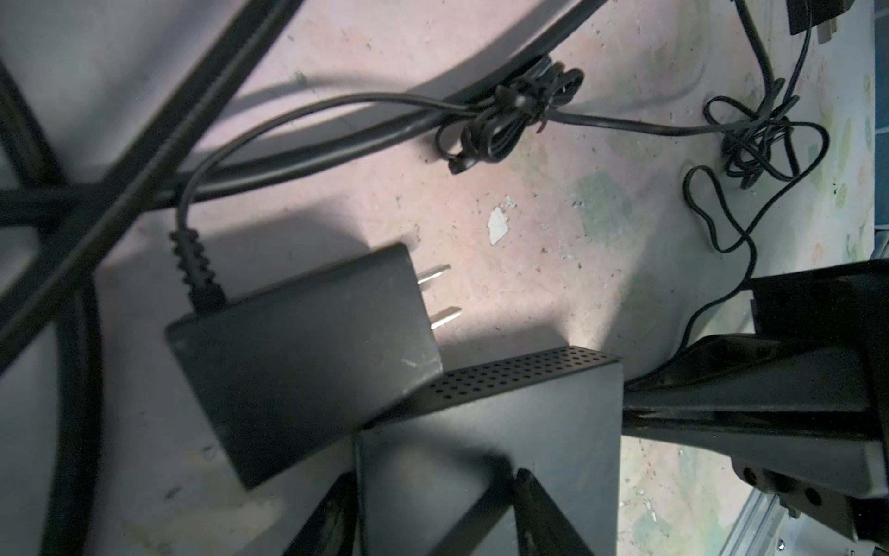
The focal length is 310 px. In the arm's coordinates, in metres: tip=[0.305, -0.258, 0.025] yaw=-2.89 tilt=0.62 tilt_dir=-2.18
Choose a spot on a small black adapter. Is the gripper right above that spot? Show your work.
Small black adapter: pixel (307, 356)
Where the gripper would land: (430, 481)
Error right in the image ≈ -0.035 m
Error up in the image ≈ 0.042 m
Image right, in the arm's axes = (cos(yaw), sin(yaw)) = (cos(-2.89), sin(-2.89)) = (-0.969, -0.249)
Image up, in the arm's axes = (-sin(yaw), cos(yaw)) = (0.249, -0.969)
Move = error right * image right + error up * image up = -0.035 * (-0.969, -0.249) + 0.042 * (0.249, -0.969) = (0.044, -0.032) m
Goal = tip + move = (0.305, -0.258) + (0.044, -0.032) = (0.349, -0.290) m
Length of the move = sqrt(0.044^2 + (-0.032)^2) = 0.054 m
Lined up (within 0.02 m)? 0.054 >= 0.02, so no
